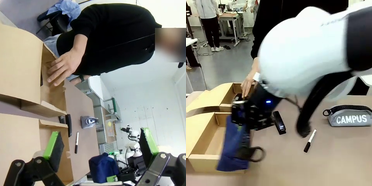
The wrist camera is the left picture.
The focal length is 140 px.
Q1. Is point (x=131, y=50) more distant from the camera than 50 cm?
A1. Yes.

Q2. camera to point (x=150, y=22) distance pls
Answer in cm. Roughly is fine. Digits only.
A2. 65

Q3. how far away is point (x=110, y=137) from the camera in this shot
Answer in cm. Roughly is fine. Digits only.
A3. 214

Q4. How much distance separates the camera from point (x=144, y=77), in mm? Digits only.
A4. 3459

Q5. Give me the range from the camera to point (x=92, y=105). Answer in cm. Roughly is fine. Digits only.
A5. 128

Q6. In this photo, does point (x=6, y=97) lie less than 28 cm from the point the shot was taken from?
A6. No.

